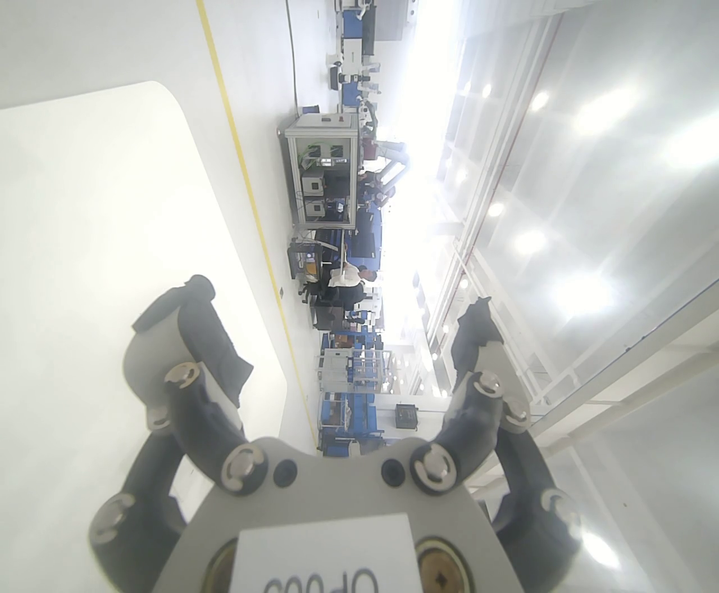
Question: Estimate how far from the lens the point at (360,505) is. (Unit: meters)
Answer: 0.060 meters

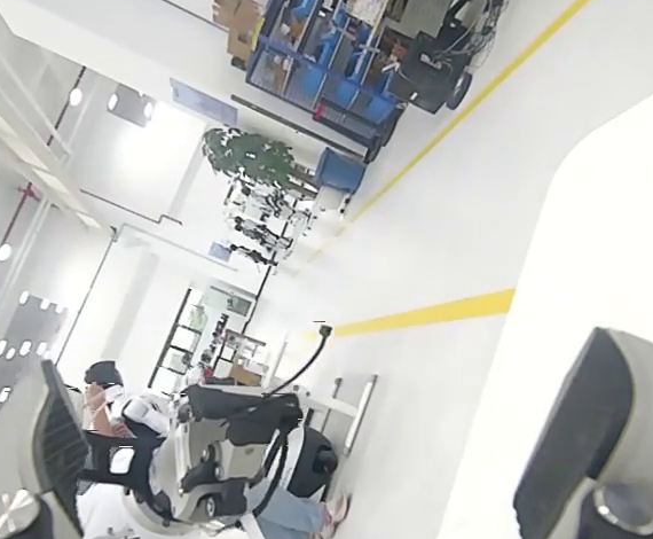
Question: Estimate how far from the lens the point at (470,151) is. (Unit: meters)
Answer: 3.053 meters

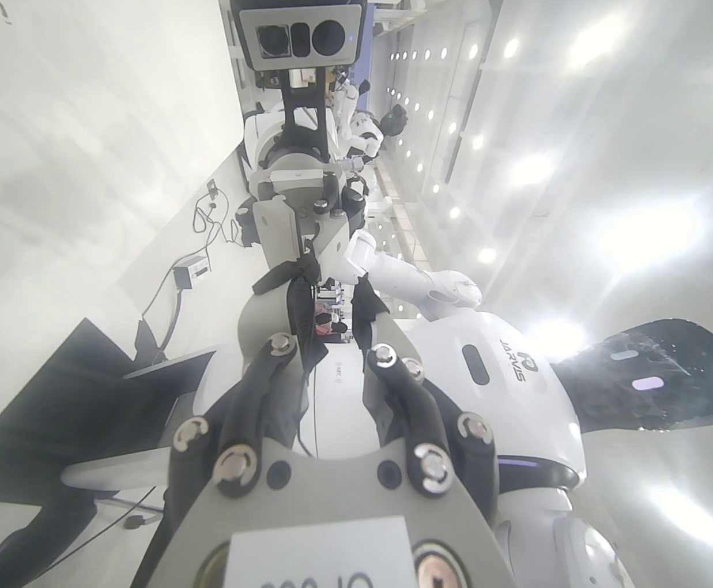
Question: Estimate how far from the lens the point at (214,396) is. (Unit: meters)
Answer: 0.401 meters

